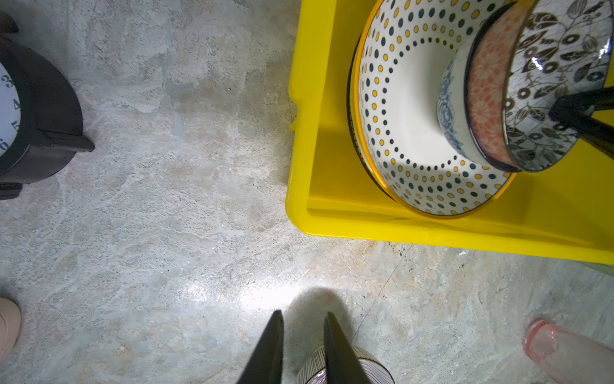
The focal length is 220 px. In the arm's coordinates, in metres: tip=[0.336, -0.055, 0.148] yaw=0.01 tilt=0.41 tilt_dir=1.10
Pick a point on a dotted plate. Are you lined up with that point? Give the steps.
Dotted plate: at (414, 32)
Spot straight below the gripper: (274, 233)
Gap right in the image ≈ 0.128 m
Gap up in the image ≈ 0.182 m
Image right, in the arm's axes = (cos(yaw), sin(yaw)) = (cos(0.01), sin(0.01)) = (1.000, 0.010)
Image up, in the arm's axes = (-sin(yaw), cos(yaw)) = (-0.010, 1.000)
Move = gap right · image right + gap up · image up = 0.128 · (1.000, 0.010) + 0.182 · (-0.010, 1.000) = (0.126, 0.183) m
New position = tip + move = (0.336, -0.055) + (0.126, 0.183) = (0.462, 0.128) m
Distance to move = √(0.126² + 0.183²) = 0.222 m
Lined up (within 0.02 m)? 0.222 ≥ 0.02, so no
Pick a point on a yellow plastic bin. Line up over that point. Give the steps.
Yellow plastic bin: at (551, 218)
Spot straight below the gripper: (274, 233)
Gap right in the image ≈ 0.351 m
Gap up in the image ≈ 0.008 m
Image right, in the arm's axes = (cos(yaw), sin(yaw)) = (cos(0.01), sin(0.01)) = (1.000, 0.010)
Image up, in the arm's axes = (-sin(yaw), cos(yaw)) = (-0.010, 1.000)
Move = gap right · image right + gap up · image up = 0.351 · (1.000, 0.010) + 0.008 · (-0.010, 1.000) = (0.351, 0.012) m
New position = tip + move = (0.336, -0.055) + (0.351, 0.012) = (0.687, -0.043) m
Distance to move = √(0.351² + 0.012²) = 0.351 m
Already lined up (within 0.02 m)? 0.351 ≥ 0.02, so no
